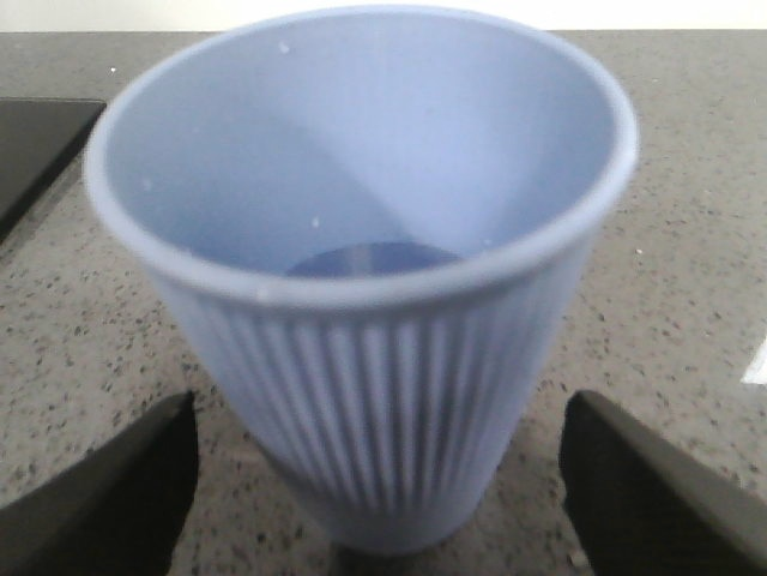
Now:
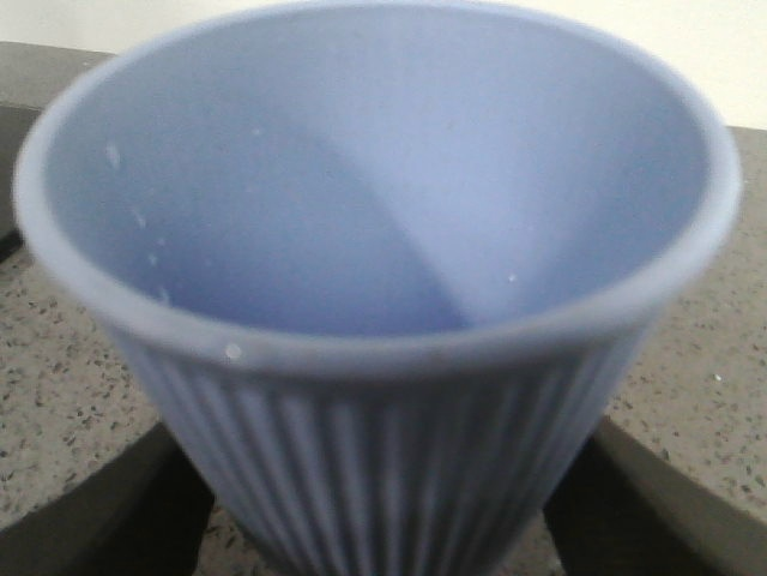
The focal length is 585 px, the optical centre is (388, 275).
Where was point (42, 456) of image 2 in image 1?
[87, 402]
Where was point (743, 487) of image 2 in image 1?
[664, 332]
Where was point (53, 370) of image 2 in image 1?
[73, 333]
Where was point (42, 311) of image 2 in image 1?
[47, 285]
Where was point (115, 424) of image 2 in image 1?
[143, 367]
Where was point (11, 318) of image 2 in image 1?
[20, 296]
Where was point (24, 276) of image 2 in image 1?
[20, 258]
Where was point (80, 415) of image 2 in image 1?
[110, 365]
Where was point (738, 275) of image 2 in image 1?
[652, 164]
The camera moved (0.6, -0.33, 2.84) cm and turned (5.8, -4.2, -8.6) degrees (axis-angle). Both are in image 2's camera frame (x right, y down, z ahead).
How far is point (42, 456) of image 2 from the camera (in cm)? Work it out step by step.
Same point in image 1: (87, 402)
Lens distortion: small
With the camera's turn undone = (87, 402) rotated by (-5.8, 4.2, 8.6) degrees = (114, 416)
Parallax in x = 114 − 42 = 72 px
Pixels from centre = 114 − 388 = -274 px
Depth = (focal length × move right − pixels from centre × move ahead) / parallax = (585 × 0.6 − (-274) × 2.84) / 72 = (351 − (-778.16)) / 72 = 1129.16 / 72 = 15.7 cm
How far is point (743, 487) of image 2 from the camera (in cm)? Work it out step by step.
Same point in image 1: (664, 332)
Lens distortion: small
With the camera's turn undone = (664, 332) rotated by (-5.8, 4.2, 8.6) degrees = (707, 442)
Parallax in y = 442 − 487 = -45 px
Pixels from centre = 442 − 275 = 167 px
Depth = (focal length × move down − pixels from centre × move ahead) / parallax = (585 × (-0.33) − 167 × 2.84) / (-45) = (-193.05 − 474.28) / (-45) = -667.33 / (-45) = 14.8 cm
